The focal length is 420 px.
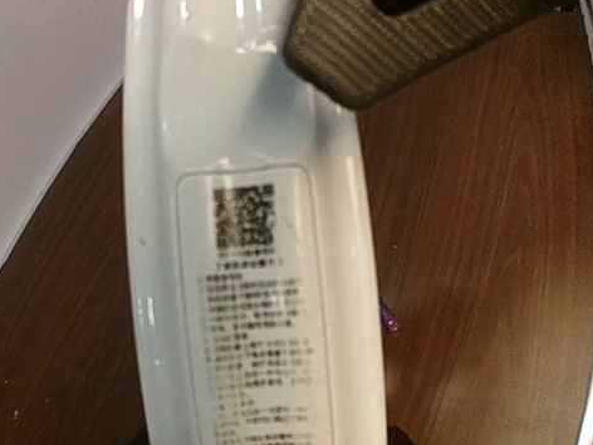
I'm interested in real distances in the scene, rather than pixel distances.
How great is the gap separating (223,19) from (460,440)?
1.046 feet

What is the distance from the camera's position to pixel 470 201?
0.376m

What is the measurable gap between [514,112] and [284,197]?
435 millimetres

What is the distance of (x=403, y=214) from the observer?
0.389 metres

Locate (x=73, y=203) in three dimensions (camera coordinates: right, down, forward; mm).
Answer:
(-307, -28, 528)

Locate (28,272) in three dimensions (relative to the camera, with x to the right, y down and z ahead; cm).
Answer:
(-36.1, 6.7, 48.9)

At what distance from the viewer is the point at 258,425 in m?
0.067

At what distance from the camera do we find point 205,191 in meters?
0.070

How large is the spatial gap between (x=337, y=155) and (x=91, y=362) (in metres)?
0.419

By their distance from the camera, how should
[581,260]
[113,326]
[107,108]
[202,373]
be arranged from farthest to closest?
[107,108] → [113,326] → [581,260] → [202,373]

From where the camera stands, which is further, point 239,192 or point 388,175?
point 388,175

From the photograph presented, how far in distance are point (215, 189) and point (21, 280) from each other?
55.2 cm

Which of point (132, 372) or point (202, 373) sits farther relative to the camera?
point (132, 372)

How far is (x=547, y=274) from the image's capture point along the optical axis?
0.321m

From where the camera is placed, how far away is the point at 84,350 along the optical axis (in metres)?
0.402

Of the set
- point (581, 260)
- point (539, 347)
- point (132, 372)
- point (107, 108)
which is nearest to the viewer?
point (539, 347)

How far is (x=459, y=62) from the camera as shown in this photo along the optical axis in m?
0.471

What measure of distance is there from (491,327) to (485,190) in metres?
0.133

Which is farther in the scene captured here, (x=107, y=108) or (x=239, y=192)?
(x=107, y=108)

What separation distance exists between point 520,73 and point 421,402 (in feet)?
1.263

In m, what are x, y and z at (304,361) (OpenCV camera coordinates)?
(0.002, 0.023, 0.069)

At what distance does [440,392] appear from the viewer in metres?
0.300

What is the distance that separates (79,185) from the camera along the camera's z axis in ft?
1.785
